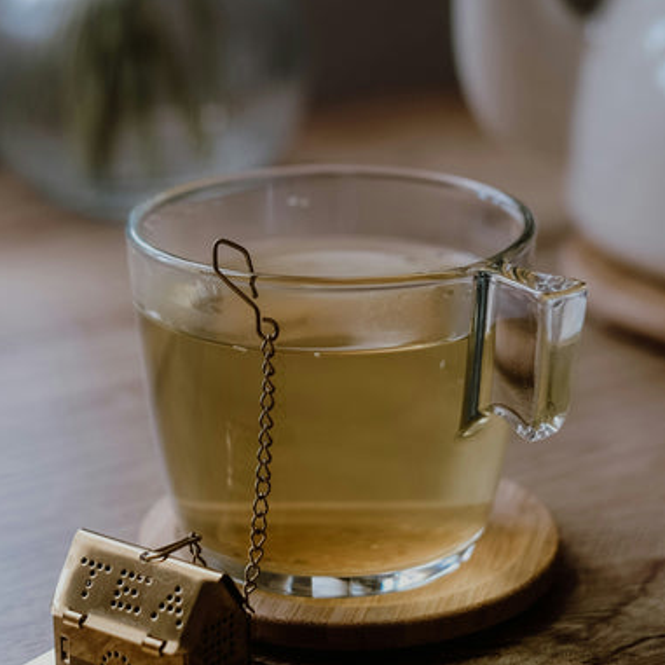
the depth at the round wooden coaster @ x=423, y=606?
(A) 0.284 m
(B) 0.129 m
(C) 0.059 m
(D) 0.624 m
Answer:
(D)
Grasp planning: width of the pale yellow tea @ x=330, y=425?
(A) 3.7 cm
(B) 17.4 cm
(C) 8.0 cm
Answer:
(C)
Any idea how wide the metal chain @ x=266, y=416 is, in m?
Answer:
0.003 m.
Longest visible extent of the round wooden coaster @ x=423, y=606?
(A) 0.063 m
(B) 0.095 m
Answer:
(B)
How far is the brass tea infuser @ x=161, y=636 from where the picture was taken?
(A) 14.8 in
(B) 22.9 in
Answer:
(B)
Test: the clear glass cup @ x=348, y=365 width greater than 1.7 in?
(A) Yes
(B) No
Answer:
(A)
